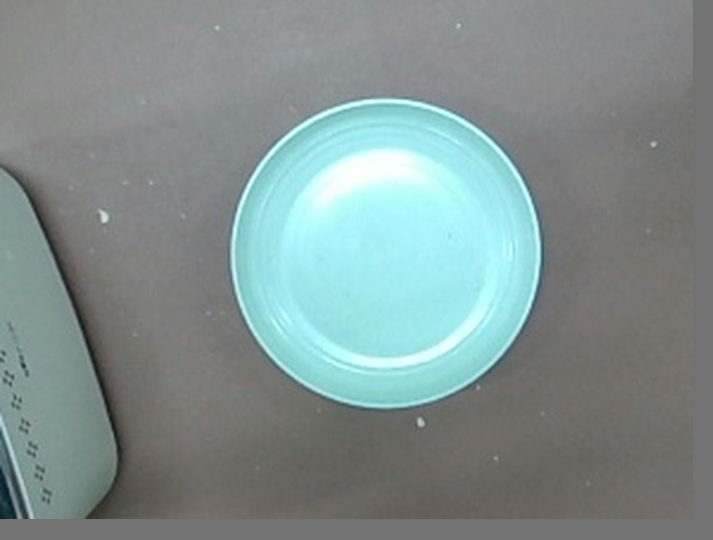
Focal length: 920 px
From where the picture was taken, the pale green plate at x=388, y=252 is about 60.8 cm away.
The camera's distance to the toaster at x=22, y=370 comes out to 49.6 cm.
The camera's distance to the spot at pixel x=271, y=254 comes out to 60.5 cm.
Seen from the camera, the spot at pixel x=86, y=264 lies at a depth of 62.1 cm.
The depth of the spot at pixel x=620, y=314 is 61.4 cm.
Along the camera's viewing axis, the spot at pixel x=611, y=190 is 60.8 cm out.
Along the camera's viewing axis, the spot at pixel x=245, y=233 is 59.6 cm out.
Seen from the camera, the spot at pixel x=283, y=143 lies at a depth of 58.7 cm.
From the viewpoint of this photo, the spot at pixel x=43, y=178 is 61.8 cm away.
